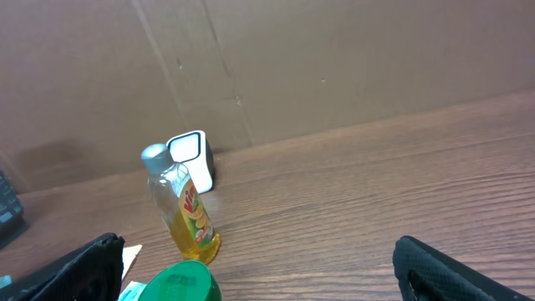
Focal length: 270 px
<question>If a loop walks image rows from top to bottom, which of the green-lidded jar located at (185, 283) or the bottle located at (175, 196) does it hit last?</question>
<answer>The green-lidded jar.</answer>
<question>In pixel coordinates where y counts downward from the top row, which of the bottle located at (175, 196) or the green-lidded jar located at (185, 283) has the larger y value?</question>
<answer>The green-lidded jar.</answer>
